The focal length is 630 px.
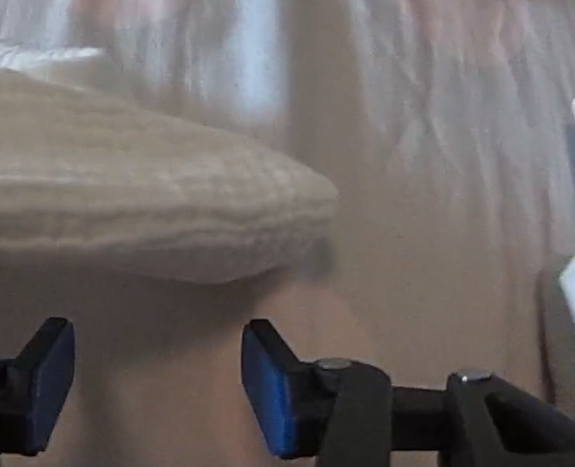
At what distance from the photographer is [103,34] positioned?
226 millimetres

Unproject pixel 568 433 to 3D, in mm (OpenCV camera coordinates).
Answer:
(39, 27, 78)

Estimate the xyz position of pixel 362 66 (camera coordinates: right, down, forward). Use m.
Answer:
(0.030, -0.063, 0.239)

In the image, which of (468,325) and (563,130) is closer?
(468,325)

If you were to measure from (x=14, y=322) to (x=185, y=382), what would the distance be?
0.057 m

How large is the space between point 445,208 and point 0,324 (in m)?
0.157

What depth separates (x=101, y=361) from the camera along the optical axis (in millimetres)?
191

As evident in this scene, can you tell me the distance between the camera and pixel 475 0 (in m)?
0.260

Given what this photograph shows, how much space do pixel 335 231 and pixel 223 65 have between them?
0.074 metres

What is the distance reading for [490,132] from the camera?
24.0 cm

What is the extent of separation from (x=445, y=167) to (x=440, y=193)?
0.035 feet

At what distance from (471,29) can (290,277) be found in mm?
136

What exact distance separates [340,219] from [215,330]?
0.057 metres

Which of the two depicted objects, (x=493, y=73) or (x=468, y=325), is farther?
(x=493, y=73)

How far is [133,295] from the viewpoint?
0.199 m

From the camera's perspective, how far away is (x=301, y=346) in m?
0.201

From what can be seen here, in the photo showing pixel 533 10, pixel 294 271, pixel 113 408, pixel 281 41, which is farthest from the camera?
pixel 533 10

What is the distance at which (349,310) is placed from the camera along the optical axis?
20.8 centimetres

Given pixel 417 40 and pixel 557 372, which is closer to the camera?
pixel 557 372

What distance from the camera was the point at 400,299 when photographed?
212mm

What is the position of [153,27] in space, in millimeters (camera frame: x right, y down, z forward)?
(-50, -79, 230)

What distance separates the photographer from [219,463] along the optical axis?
18.8cm

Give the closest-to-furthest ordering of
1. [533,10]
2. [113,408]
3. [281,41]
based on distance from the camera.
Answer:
[113,408], [281,41], [533,10]
